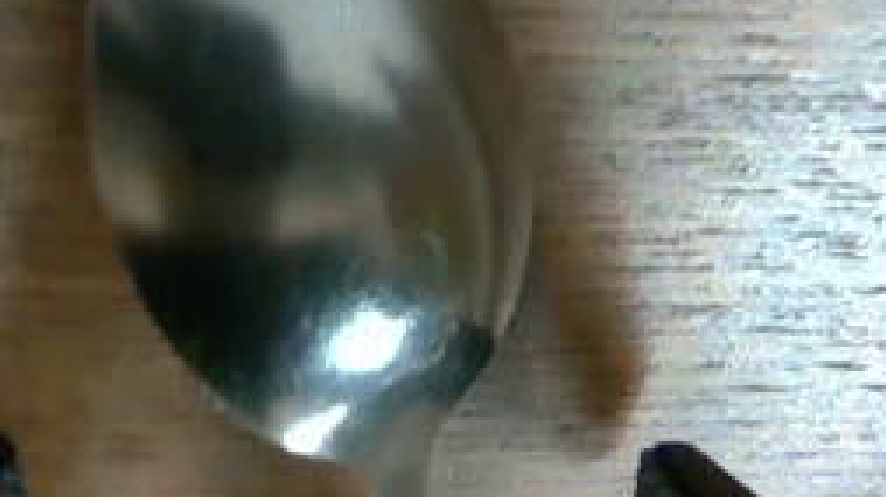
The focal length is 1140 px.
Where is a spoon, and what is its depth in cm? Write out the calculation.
Position in the image: (302, 78)
Endpoints: (149, 309), (523, 159)
Apparent span = √((523 − 149)² + (309 − 159)²) = 403 px
Actual span ≈ 2.5 cm
Distance = focal length × actual span ÷ apparent span = 1140 × 2.5 ÷ 403 = 7.1 cm
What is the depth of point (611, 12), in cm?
7.5
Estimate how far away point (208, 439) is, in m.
0.095
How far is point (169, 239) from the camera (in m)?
0.068
